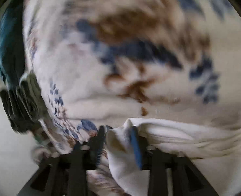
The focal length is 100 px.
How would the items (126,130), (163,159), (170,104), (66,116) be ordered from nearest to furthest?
(163,159) → (170,104) → (126,130) → (66,116)

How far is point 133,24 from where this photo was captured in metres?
0.074

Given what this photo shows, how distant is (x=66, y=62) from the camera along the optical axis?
0.479ft

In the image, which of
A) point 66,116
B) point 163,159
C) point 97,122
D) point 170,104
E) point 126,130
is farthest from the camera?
point 66,116

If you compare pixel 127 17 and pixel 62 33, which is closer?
pixel 127 17

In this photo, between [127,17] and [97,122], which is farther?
[97,122]

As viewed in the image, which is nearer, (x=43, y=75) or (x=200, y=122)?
(x=200, y=122)

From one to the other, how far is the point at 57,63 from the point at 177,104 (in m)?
0.210

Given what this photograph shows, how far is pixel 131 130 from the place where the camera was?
0.349 feet

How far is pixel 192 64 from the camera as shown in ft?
0.208

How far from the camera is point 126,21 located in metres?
0.076

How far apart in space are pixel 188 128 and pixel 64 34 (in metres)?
0.215

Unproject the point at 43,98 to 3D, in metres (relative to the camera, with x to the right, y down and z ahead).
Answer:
(-0.294, 0.000, 0.300)

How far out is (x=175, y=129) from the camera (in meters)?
0.094

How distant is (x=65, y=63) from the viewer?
148 mm

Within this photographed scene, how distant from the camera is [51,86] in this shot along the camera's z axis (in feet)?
0.703

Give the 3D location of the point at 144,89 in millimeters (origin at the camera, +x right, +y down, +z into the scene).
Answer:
(23, -9, 95)

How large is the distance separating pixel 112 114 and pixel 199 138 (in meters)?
0.117

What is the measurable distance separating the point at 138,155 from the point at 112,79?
0.082 meters

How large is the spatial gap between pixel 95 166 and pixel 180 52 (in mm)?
116

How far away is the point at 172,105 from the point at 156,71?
0.035 m

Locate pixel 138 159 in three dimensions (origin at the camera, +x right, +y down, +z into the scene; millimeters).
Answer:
(16, 51, 71)

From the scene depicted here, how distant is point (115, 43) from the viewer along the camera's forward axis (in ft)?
0.299
